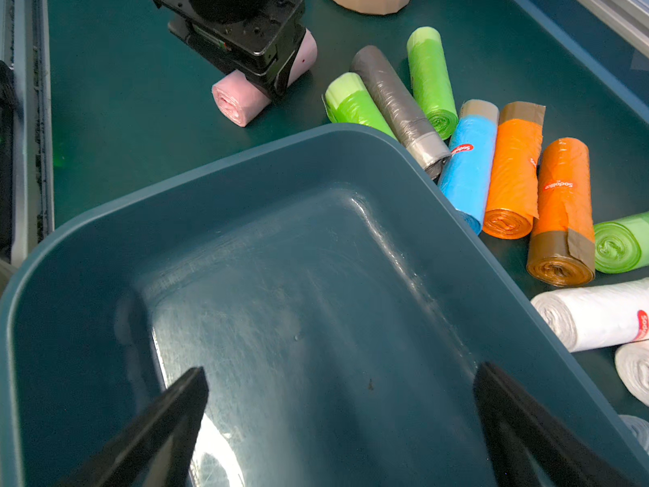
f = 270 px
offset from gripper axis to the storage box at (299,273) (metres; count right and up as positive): -0.03, -0.04
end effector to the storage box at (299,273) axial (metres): 0.13
